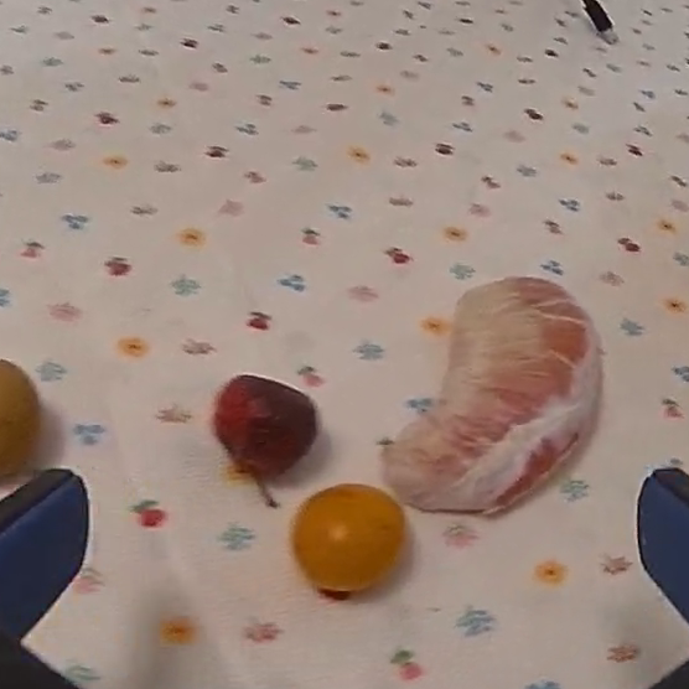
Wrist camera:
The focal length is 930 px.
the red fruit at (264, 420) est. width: 24 mm
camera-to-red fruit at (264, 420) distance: 208 mm
